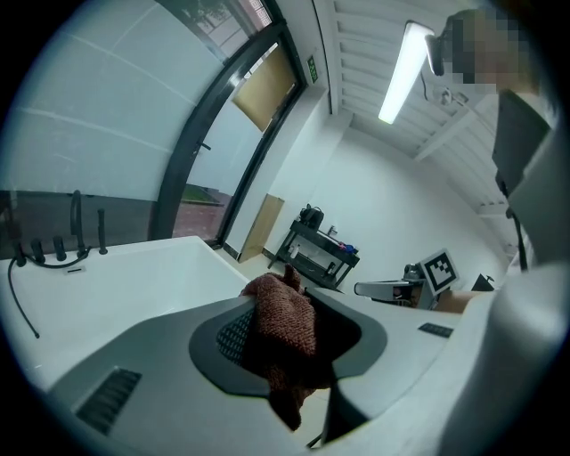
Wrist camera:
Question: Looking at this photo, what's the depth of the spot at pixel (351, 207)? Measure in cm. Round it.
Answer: Somewhere near 192 centimeters.

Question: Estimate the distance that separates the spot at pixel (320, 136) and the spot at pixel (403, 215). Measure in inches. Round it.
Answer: ~71 inches

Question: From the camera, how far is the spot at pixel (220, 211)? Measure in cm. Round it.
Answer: Around 145 centimeters.

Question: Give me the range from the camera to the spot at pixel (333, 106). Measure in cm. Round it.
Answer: 157 centimeters.

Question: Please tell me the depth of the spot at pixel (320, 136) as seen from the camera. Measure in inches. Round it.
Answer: Estimated at 71 inches.

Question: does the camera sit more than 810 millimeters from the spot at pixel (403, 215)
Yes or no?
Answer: Yes

